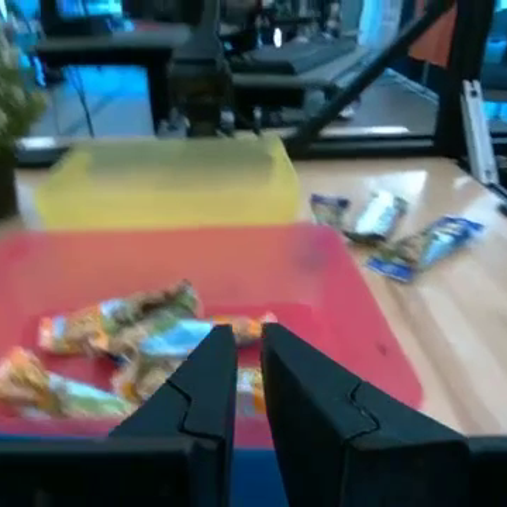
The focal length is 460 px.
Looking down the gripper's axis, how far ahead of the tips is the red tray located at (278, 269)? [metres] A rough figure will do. 0.24 m
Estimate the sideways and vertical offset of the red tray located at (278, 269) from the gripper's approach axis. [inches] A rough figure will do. Right 2 in, down 3 in
